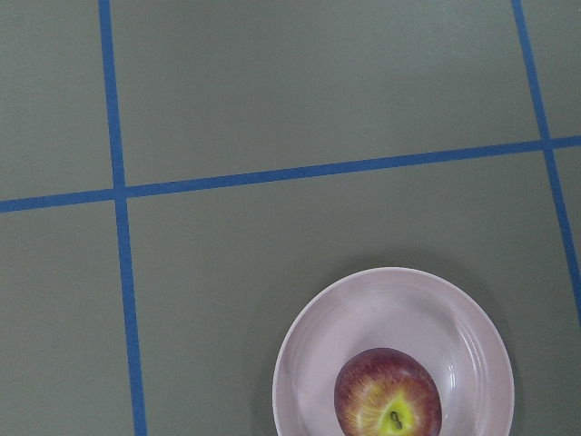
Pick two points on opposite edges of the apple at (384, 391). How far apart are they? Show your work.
True size ≈ 7.5 cm
Opposite edges: (334, 391), (438, 391)
Size in pixels = 438 − 334 = 104 px
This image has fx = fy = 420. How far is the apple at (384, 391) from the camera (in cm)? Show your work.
Distance = focal length × true size / size in pixels = 420 × 7.5 / 104 = 30.3 cm
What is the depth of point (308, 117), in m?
0.393
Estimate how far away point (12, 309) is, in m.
0.352
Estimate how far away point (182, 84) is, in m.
0.387
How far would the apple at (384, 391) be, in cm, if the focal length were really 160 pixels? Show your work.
Distance = focal length × true size / size in pixels = 160 × 7.5 / 104 = 11.5 cm
